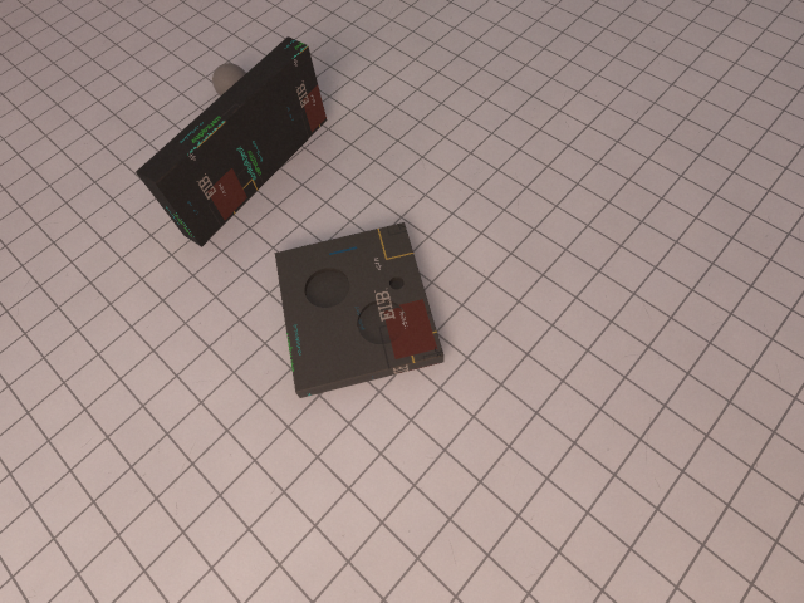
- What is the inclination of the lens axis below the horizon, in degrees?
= 62
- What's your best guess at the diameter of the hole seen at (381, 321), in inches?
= 1.1
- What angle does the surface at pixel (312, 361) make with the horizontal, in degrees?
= 0
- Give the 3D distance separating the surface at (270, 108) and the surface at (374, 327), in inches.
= 6.3
